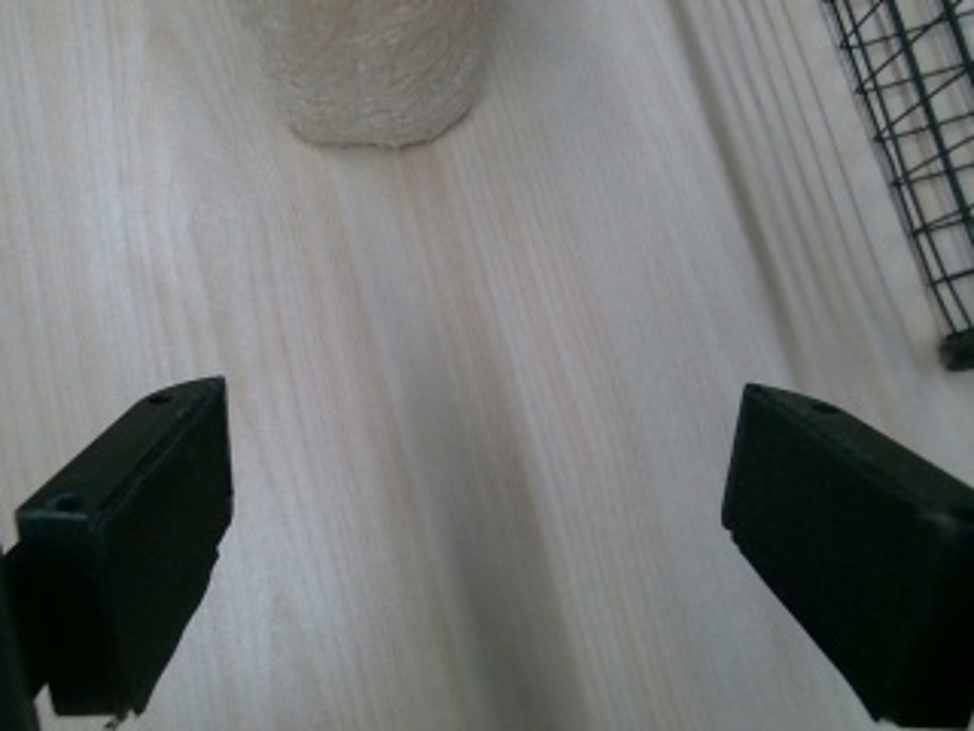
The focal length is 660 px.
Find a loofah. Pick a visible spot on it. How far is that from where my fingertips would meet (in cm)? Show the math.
Where the fingertips would meet: pixel (465, 403), depth ≈ 11.2 cm
Loofah: pixel (372, 62), depth ≈ 14.1 cm
Ahead = object depth - fingertip depth = 14.1 - 11.2 = 2.9 cm
Right of the fingertips ≈ -1.7 cm
Down from the fingertips ≈ -7.1 cm
Distance = sqrt(ahead^2 + right^2 + down^2) = sqrt(2.9^2 + (-1.7)^2 + (-7.1)^2) = 7.9 cm
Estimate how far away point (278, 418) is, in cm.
17.0
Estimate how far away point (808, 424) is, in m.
0.081
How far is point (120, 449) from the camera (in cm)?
7.5
